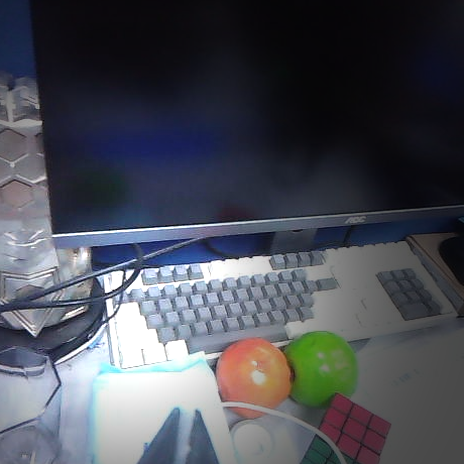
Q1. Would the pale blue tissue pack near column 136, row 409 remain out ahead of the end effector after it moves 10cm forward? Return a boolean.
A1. True

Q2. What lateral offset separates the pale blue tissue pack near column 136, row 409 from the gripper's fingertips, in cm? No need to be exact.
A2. Left by 8cm

